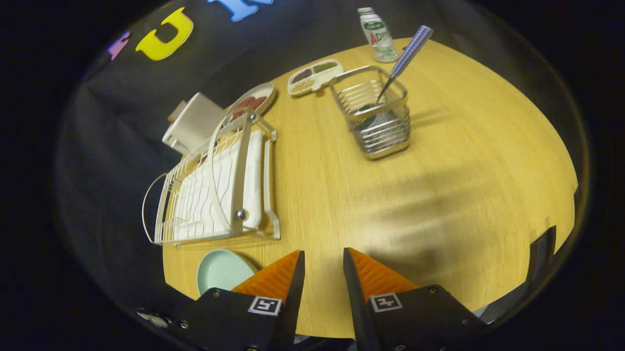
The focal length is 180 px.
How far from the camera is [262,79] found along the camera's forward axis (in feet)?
2.09

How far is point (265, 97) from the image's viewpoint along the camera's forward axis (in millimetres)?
489

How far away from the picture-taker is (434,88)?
0.842 ft

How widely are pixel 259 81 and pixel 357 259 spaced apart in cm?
78.6

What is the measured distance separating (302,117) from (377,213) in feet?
0.90

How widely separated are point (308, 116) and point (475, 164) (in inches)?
12.62

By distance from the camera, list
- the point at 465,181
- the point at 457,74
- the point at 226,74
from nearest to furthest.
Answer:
1. the point at 465,181
2. the point at 457,74
3. the point at 226,74

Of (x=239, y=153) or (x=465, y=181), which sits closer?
(x=465, y=181)

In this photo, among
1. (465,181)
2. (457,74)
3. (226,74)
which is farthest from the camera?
(226,74)

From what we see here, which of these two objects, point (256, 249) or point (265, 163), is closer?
point (256, 249)

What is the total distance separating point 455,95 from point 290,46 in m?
0.61

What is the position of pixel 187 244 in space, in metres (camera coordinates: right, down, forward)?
(-0.333, 0.202, 0.363)

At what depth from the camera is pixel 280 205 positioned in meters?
0.28

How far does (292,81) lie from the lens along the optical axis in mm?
464

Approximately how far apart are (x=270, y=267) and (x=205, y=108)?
61.4cm

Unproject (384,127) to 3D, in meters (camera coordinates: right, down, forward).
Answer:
(0.083, -0.064, 0.192)

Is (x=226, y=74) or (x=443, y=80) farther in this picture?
(x=226, y=74)

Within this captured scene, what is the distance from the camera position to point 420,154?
215mm

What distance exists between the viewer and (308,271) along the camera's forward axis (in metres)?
0.21

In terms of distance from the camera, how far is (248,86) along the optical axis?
0.65 meters

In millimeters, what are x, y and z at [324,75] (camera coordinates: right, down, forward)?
(27, -295, 399)

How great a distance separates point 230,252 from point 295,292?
0.728 ft

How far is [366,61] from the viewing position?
1.314 ft
